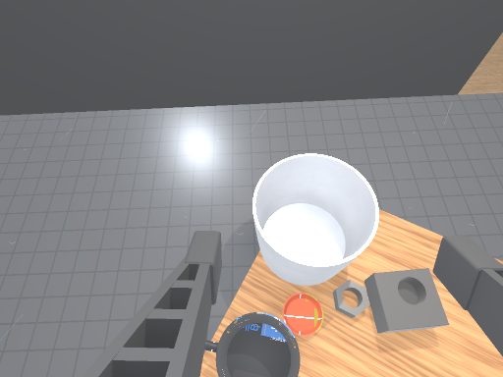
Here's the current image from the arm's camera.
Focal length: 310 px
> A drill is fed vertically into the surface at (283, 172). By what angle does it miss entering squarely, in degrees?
88°
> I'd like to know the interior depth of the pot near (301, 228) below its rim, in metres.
0.12 m
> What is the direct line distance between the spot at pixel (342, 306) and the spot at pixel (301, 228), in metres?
0.12 m
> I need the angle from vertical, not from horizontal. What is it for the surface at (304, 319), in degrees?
90°
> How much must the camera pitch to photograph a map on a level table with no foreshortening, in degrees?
29°
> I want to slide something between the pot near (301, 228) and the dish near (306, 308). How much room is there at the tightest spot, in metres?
0.01 m
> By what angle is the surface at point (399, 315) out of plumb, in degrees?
90°
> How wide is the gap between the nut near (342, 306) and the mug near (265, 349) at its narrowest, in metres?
0.07 m
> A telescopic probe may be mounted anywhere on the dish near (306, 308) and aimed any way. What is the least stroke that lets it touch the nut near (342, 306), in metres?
0.02 m
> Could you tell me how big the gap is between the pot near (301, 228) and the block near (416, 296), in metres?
0.03 m
